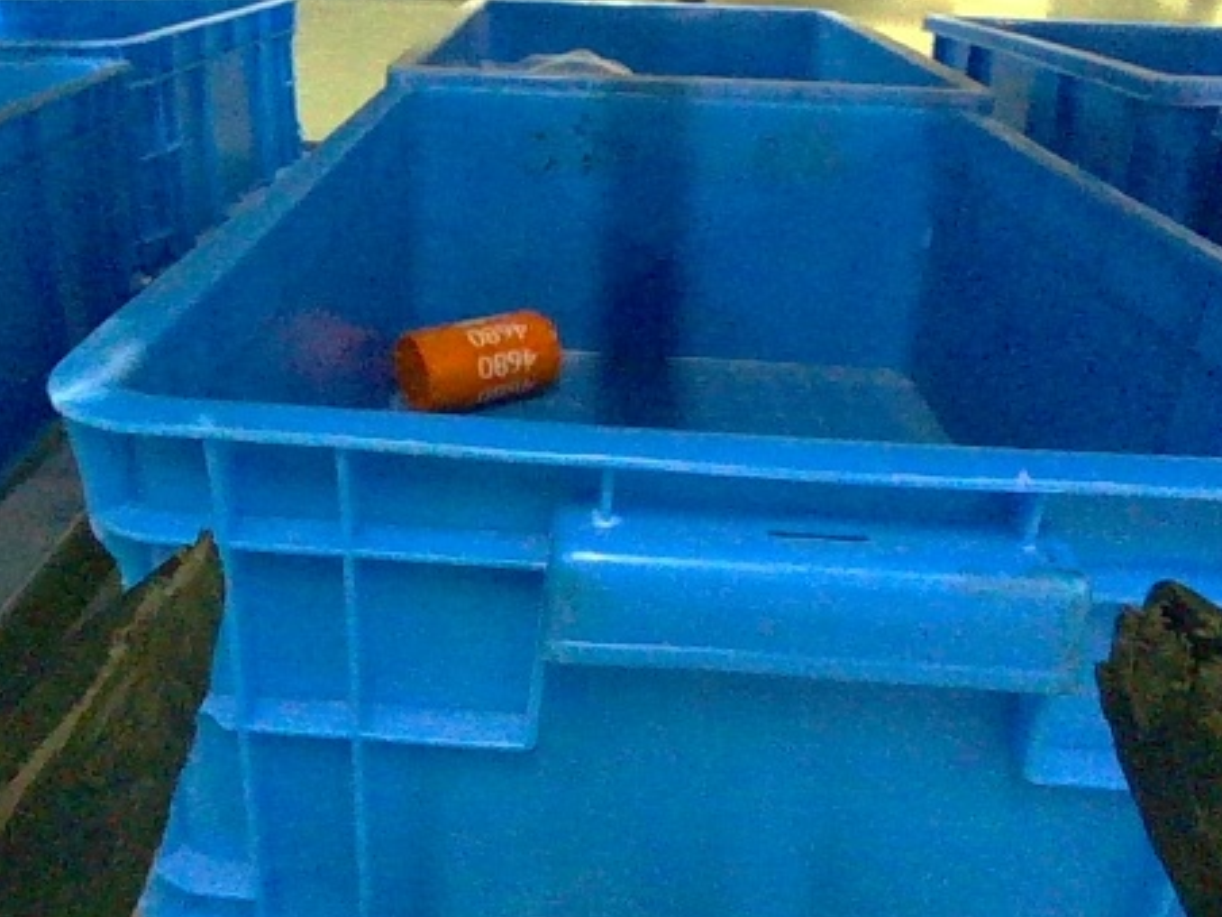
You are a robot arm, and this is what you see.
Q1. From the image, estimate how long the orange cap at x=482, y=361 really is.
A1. 9 centimetres

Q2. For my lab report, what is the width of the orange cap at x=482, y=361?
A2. 4 centimetres

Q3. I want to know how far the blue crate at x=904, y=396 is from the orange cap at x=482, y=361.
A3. 24 centimetres

